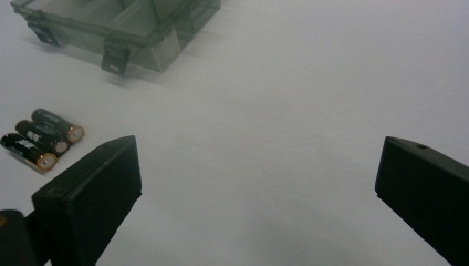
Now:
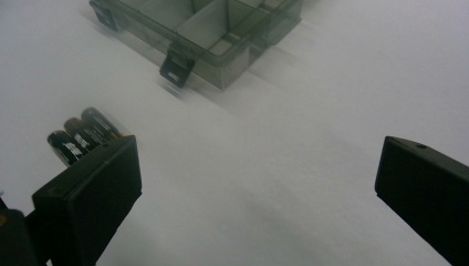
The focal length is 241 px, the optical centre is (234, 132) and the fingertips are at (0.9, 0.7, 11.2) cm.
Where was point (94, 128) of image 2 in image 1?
[45, 123]
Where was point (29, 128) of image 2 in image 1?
out of view
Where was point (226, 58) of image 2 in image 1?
[153, 38]
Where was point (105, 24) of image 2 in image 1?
[47, 43]
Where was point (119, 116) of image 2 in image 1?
[66, 111]
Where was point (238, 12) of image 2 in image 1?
[165, 6]
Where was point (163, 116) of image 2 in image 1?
[110, 104]
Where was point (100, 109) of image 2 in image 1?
[48, 108]
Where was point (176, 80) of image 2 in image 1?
[117, 70]
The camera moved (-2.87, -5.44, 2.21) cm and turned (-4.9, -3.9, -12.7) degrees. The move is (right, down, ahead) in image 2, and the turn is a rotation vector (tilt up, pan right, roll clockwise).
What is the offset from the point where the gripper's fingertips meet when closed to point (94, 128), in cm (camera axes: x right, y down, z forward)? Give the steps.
Same point in image 1: (45, 123)
Lens distortion: small
Corrected for the turn = (45, 123) rotated by (4.9, 3.9, 12.7) degrees = (76, 65)
Disparity in y = 65 − 128 = -63 px
Pixels from centre = 65 − 132 = -67 px
Depth = (focal length × move down − pixels from centre × move ahead) / disparity = (241 × (-5.44) − (-67) × 2.21) / (-63) = (-1311.04 − (-148.07)) / (-63) = -1162.97 / (-63) = 18.5 cm
Right of the camera = (x − centre x) × depth / focal length = (94 − 234) × 18.5 / 241 = -10.7 cm
Down from the camera = (y − centre y) × depth / focal length = (128 − 132) × 18.5 / 241 = -0.3 cm
From the fingertips = (right, down, depth) − fingertips = (-10.7, -0.3, 18.5) − (0.9, 0.7, 11.2) = (-11.6, -1.0, 7.3) cm
Between the fingers? no
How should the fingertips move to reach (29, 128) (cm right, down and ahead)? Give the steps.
Same point in image 1: out of view, so can't triangulate
Depth ≈ 20.1 cm
Right of the camera ≈ -17.3 cm
Down from the camera ≈ -0.4 cm
From the fingertips = (right, down, depth) − fingertips = (-17.3, -0.4, 20.1) − (0.9, 0.7, 11.2) = (-18.2, -1.1, 8.9) cm
Between the fingers? no
